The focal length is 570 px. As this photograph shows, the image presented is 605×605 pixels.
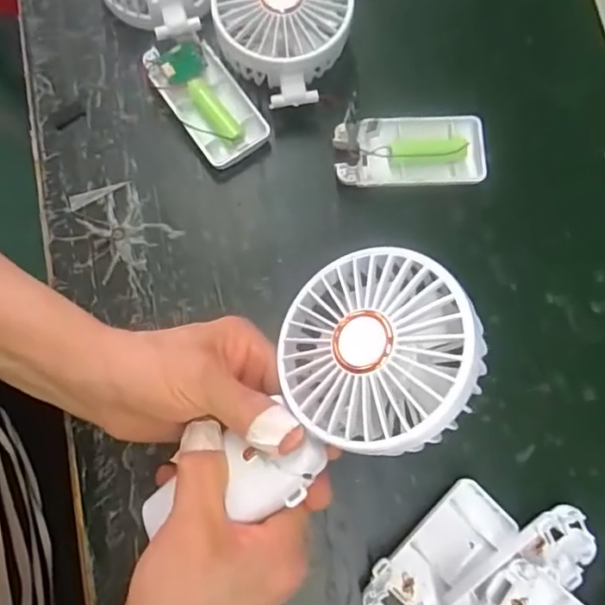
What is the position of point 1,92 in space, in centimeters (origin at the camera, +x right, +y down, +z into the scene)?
(-65.5, -45.5, 120.0)

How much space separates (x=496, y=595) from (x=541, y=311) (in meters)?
0.168

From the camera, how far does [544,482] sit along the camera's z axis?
1.127 ft

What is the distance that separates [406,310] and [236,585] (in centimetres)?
13.0

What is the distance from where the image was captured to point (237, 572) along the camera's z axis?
22.4 cm

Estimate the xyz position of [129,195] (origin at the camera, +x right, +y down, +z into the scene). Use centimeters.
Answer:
(-11.3, -7.0, 36.4)

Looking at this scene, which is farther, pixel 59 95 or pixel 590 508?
pixel 59 95

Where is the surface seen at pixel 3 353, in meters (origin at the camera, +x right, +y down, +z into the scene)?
(-0.151, 0.026, 0.276)

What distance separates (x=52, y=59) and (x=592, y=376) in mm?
409

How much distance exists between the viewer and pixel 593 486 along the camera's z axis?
344 mm

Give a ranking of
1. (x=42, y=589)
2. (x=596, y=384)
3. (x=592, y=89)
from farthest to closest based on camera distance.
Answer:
1. (x=592, y=89)
2. (x=596, y=384)
3. (x=42, y=589)

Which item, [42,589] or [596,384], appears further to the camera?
[596,384]

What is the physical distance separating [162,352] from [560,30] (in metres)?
0.359

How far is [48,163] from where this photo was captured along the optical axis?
367mm

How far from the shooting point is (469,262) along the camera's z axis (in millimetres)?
372

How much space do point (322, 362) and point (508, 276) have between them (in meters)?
0.181

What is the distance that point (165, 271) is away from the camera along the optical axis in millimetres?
357

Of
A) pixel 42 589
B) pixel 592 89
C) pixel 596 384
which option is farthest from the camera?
pixel 592 89

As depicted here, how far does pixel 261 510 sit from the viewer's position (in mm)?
247

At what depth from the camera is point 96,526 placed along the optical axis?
32.4 centimetres

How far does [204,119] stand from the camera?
0.368m

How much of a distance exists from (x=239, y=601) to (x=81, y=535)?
5.74 inches
